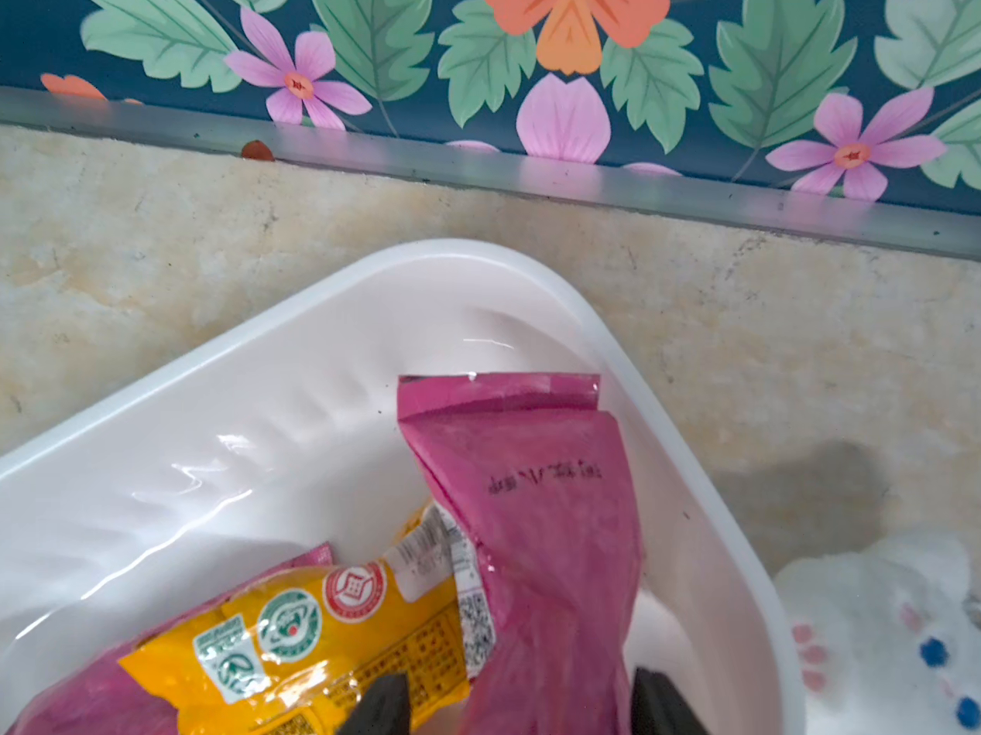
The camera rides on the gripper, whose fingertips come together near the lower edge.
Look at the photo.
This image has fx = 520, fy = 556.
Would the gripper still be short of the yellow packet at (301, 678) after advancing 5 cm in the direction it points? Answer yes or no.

no

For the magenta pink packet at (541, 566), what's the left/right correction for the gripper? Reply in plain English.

Roughly 0.8 cm to the right.

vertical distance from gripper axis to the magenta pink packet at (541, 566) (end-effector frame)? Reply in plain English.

The magenta pink packet at (541, 566) is 1.8 cm up.

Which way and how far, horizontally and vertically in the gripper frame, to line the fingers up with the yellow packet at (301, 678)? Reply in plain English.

To line the gripper up with the yellow packet at (301, 678) in its own frame, it should move 4.7 cm to the left and 2.1 cm down.

